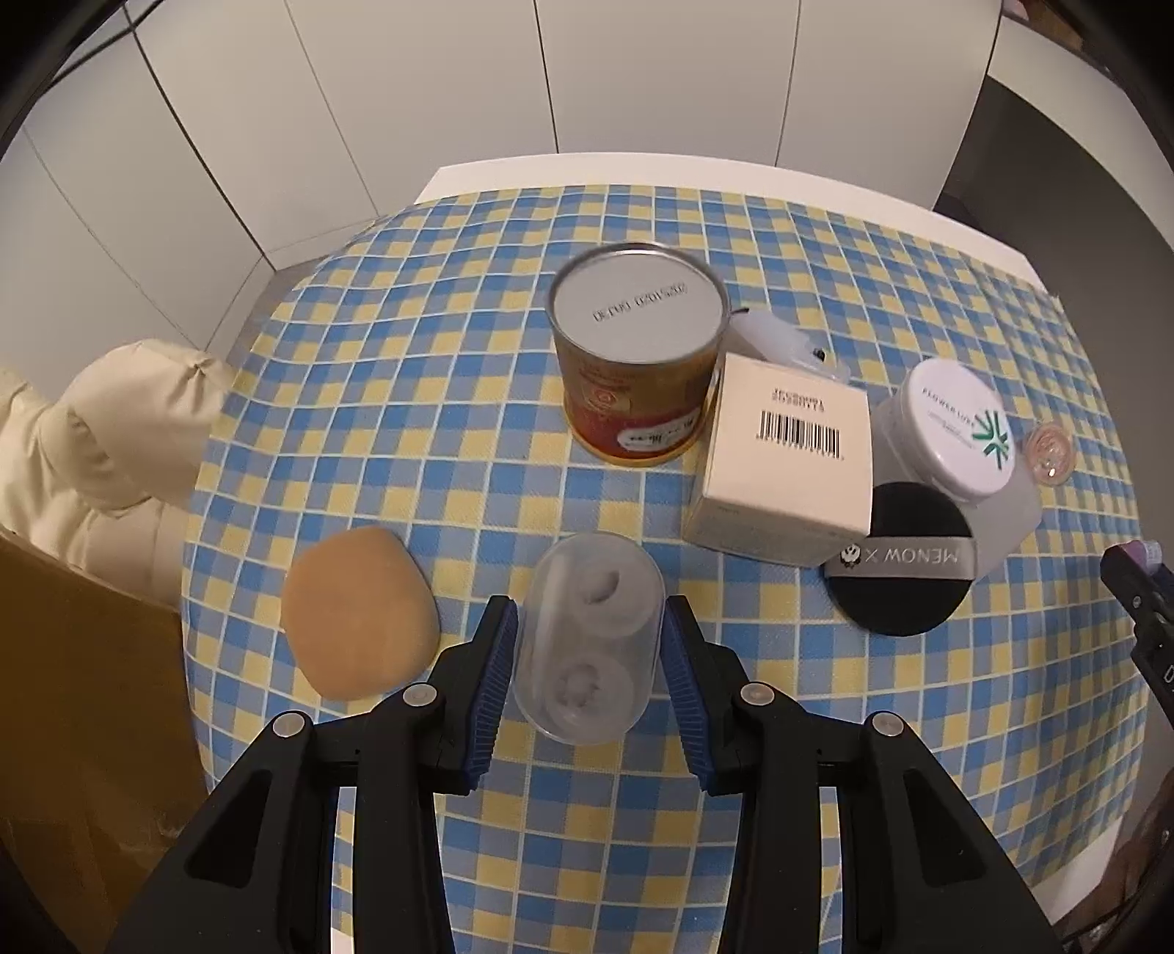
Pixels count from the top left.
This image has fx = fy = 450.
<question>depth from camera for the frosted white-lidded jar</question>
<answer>11.8 cm.</answer>
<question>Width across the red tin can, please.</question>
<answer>4.9 cm.</answer>
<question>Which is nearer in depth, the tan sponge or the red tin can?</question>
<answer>The red tin can.</answer>
